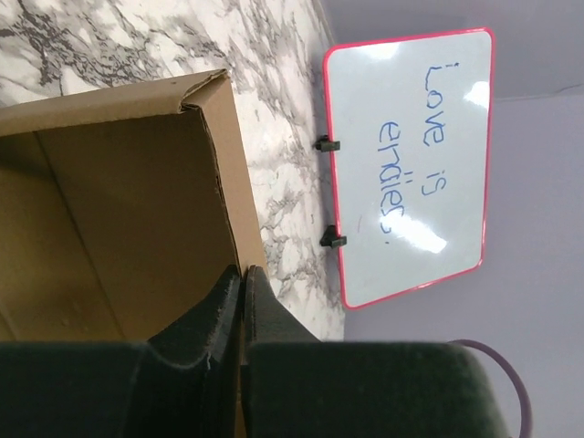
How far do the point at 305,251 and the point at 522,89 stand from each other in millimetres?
598

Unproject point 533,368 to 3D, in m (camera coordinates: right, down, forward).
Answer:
(0.440, 0.273, 0.746)

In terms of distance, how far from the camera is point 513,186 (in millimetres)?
821

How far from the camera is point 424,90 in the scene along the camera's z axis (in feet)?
2.025

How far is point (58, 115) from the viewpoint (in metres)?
0.101

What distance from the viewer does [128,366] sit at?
32mm

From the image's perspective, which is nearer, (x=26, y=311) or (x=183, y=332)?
(x=183, y=332)

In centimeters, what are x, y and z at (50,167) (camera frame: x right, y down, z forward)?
(-10.5, -2.2, 16.4)

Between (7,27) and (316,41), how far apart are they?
494 millimetres

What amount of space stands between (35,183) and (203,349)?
13.2cm

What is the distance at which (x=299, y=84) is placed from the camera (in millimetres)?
514

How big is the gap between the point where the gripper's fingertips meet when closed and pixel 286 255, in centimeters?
33.4

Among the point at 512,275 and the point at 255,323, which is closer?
the point at 255,323

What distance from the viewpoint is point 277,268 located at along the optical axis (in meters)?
0.450

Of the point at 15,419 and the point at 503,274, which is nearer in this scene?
the point at 15,419

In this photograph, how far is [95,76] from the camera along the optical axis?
195 mm

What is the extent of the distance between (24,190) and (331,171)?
47.4 centimetres

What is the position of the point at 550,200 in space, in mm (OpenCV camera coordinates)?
(499, -36, 797)

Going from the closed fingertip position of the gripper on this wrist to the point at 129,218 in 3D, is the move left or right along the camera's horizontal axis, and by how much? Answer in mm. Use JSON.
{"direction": "left", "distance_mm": 55}

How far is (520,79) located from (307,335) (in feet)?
2.881

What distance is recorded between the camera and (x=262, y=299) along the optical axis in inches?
4.16

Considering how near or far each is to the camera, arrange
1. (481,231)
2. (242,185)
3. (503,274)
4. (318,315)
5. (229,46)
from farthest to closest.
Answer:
(503,274) → (481,231) → (318,315) → (229,46) → (242,185)

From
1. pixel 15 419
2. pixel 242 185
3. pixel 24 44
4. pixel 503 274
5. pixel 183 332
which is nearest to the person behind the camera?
pixel 15 419

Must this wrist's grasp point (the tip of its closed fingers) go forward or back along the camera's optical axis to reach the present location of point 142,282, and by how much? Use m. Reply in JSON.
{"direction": "forward", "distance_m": 0.037}

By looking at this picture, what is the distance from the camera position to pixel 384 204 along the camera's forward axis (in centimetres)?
64.7

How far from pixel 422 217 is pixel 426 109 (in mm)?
177

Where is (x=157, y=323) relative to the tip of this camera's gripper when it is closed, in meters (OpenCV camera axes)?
(-0.051, 0.033, 0.049)
